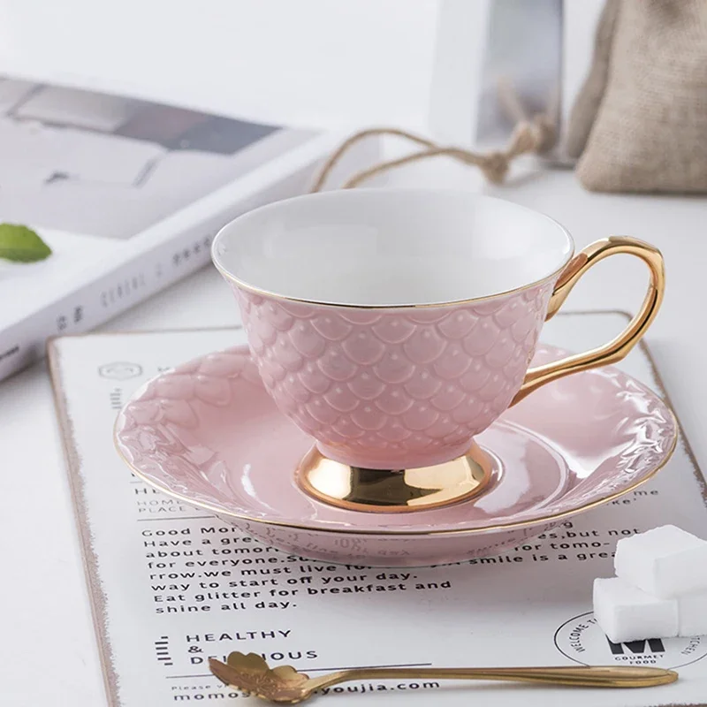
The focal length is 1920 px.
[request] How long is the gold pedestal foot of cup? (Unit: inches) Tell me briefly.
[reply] I'd put the gold pedestal foot of cup at 2.0 inches.
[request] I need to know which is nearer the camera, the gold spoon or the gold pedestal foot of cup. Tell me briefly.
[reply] Pretty sure it's the gold spoon.
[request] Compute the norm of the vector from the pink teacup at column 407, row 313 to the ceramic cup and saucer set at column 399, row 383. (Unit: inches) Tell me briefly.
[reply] approx 0.9 inches
